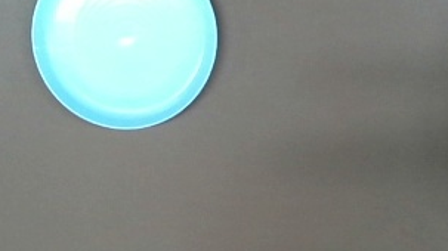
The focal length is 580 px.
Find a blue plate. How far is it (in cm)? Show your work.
Pixel: (123, 34)
Endpoints: (31, 36), (216, 36)
Apparent size = 216 - 31 = 185 px
True size ~ 18.4 cm
Depth = focal length * true size / apparent size = 580 * 18.4 / 185 = 57.7 cm
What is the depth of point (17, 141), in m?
0.600
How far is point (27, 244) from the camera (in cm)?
61.6
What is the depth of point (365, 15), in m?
0.583
